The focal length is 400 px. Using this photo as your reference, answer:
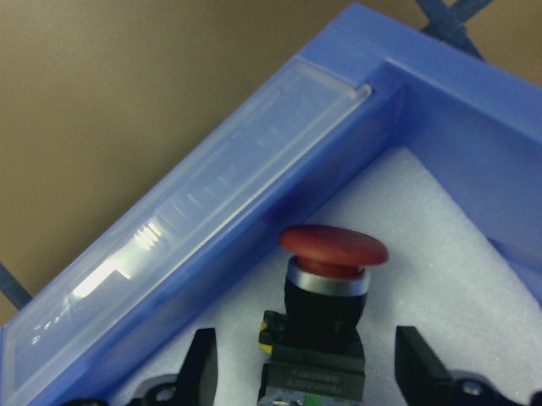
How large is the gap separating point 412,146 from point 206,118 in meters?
0.094

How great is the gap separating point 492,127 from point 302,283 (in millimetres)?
75

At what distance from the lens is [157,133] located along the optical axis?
18.9 centimetres

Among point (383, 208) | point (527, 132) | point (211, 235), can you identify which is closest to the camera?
point (527, 132)

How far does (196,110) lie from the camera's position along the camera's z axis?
188mm

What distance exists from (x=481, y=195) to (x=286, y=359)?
3.56 inches

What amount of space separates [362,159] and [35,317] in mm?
134

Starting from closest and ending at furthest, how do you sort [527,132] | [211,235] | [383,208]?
[527,132], [211,235], [383,208]

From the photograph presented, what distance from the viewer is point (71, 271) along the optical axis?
13.9 cm

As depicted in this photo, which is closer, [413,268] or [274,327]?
[274,327]

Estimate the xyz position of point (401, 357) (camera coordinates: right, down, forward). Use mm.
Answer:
(44, 54, 139)

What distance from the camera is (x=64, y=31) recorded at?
18.1cm

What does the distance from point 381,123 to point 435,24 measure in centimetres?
8.1

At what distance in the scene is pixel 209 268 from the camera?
0.438 feet

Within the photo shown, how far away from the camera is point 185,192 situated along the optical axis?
13.2 centimetres

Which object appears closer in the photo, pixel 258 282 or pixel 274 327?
pixel 274 327

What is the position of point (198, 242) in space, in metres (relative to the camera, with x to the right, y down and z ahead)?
(-0.025, 0.012, 0.125)

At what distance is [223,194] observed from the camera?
12.7cm

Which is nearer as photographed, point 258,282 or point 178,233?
point 178,233

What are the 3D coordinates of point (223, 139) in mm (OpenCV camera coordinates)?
(-18, -22, 132)

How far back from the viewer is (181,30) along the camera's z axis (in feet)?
0.597

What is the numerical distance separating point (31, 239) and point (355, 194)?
160mm

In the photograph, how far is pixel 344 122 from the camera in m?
0.119
